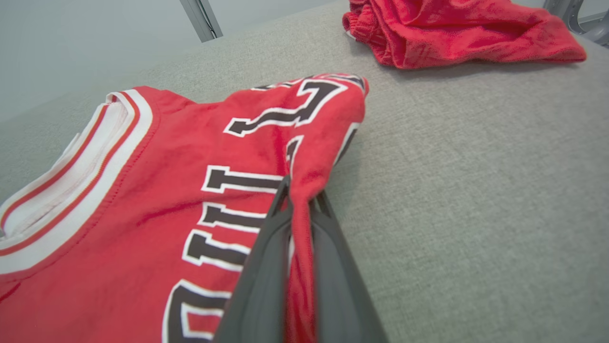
### Between the spot at pixel [376, 244] and the spot at pixel [461, 183], how far is it?
A. 2.4 inches
B. 3.8 inches
C. 6.1 inches
A

### What's the z-distance of the spot at pixel [543, 135] from the camera?
A. 2.6 inches
B. 5.3 inches
C. 1.3 inches
B

### camera to the spot at pixel [484, 62] distance pls
A. 16.5 inches
B. 7.1 inches
C. 10.8 inches
B

### Is the spot at pixel [427, 149] farther from the camera than the spot at pixel [331, 21]?
A. No
B. Yes
A

### What's the spatial distance between the spot at pixel [484, 62] and the spot at pixel [543, 135]?
A. 9.4 inches
B. 3.1 inches
C. 6.5 inches
D. 4.5 inches
B

### Straight-line distance, the spot at pixel [67, 105] to the spot at pixel [331, 21]?
A. 7.4 inches
B. 14.8 inches
B

### Depth reading at the spot at pixel [461, 183]?
A. 5.0 inches
B. 9.4 inches
A

